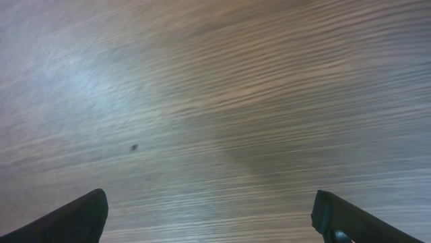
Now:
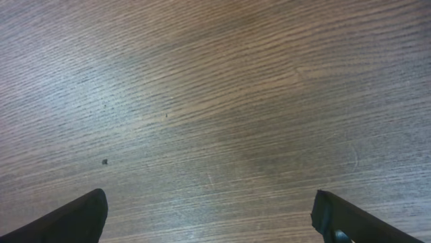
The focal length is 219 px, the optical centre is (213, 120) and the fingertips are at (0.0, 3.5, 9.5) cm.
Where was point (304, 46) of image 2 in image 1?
[365, 30]
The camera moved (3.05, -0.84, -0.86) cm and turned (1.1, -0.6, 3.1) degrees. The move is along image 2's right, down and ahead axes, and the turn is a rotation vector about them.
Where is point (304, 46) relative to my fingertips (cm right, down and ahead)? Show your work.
Same point in image 1: (365, 30)
Lens distortion: small
Without the rotation = (365, 30) rotated by (-1.1, 0.6, -3.1) degrees = (362, 26)
Disparity in x = 362 − 304 = 58 px
Pixels from centre = 362 − 213 = 149 px
Depth = (focal length × move right − pixels from centre × move ahead) / disparity = (219 × 3.05 − 149 × (-0.86)) / 58 = (667.95 − (-128.14)) / 58 = 796.09 / 58 = 13.7 cm
Right of the camera = (x − centre x) × depth / focal length = (304 − 213) × 13.7 / 219 = 5.7 cm
Down from the camera = (y − centre y) × depth / focal length = (46 − 120) × 13.7 / 219 = -4.6 cm
From the fingertips = (right, down, depth) − fingertips = (5.7, -4.6, 13.7) − (0.0, 3.5, 9.5) = (5.7, -8.1, 4.2) cm
Between the fingers? no
